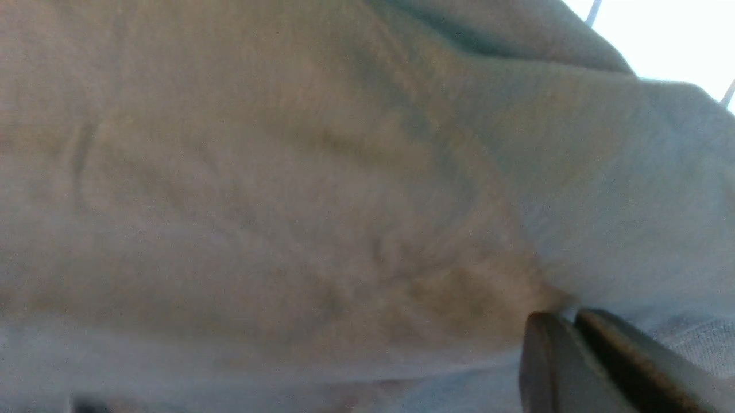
| sensor-to-spot at x=271, y=219 distance | 14.9 centimeters. |
| depth of the spot at x=555, y=140 | 13.6 centimeters. |
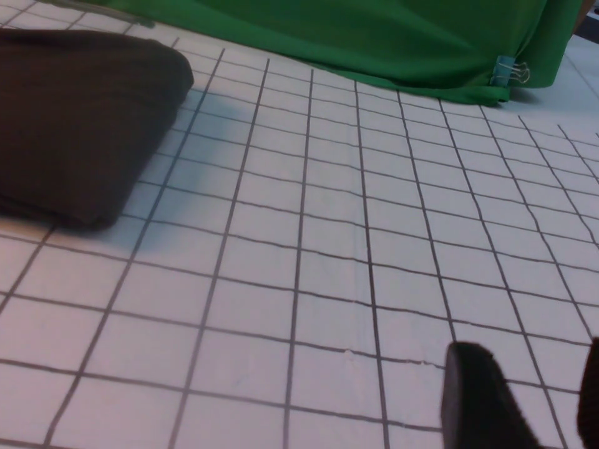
| sensor-to-spot at x=1, y=309 distance | 27.9 centimeters. |
| depth of the spot at x=331, y=147 | 46.3 centimeters. |
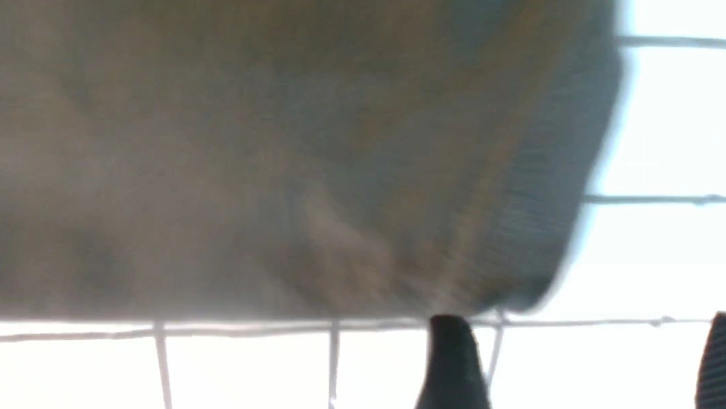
| sensor-to-spot at x=663, y=258 distance | 15.6 centimeters. |
| depth of the spot at x=255, y=41 | 12.3 centimeters. |
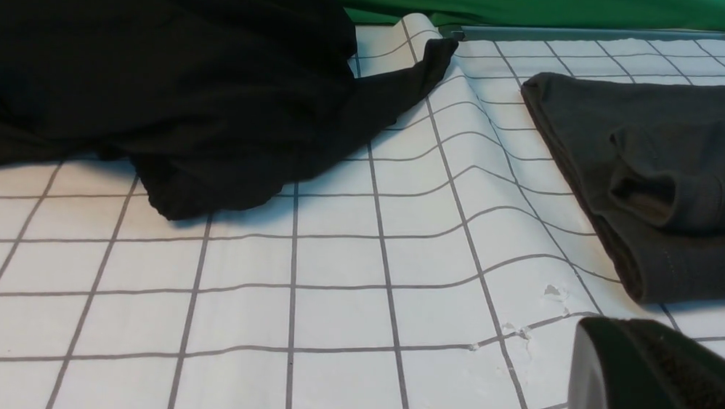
| sensor-to-spot at x=36, y=57 distance | 35.6 centimeters. |
| depth of the spot at x=475, y=19 | 59.6 centimeters. |
